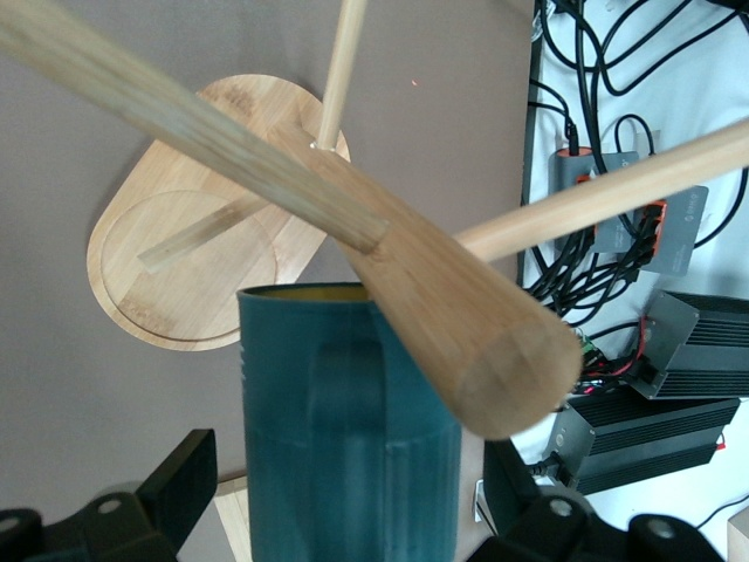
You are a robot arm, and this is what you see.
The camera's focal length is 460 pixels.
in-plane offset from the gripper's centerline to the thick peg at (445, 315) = right 22 mm, up 65 mm
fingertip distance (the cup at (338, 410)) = 59 mm
